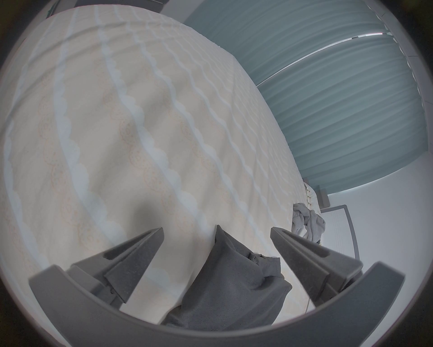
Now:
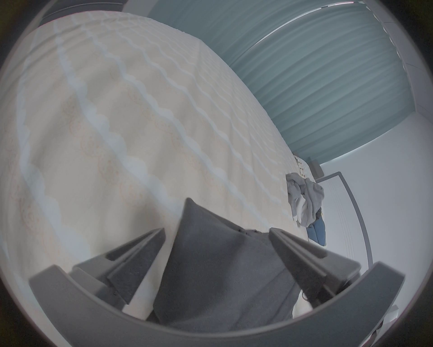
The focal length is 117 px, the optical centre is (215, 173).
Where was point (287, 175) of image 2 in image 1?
[294, 205]
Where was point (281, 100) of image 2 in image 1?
[301, 126]
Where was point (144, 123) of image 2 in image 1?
[194, 161]
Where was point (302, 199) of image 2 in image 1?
[304, 230]
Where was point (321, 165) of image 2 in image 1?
[329, 196]
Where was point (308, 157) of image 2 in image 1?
[318, 185]
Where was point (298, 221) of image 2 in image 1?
hidden
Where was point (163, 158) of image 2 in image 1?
[206, 193]
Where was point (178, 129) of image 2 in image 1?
[218, 167]
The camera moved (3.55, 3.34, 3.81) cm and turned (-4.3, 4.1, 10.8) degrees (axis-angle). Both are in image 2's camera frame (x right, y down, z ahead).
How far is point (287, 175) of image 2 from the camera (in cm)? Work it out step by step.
Match in image 1: (294, 205)
Lens distortion: too large to triangulate
Depth ≈ 44.4 cm
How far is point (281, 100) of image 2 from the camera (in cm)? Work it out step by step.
Match in image 1: (301, 126)
Lens distortion: too large to triangulate
Depth ≈ 107.4 cm
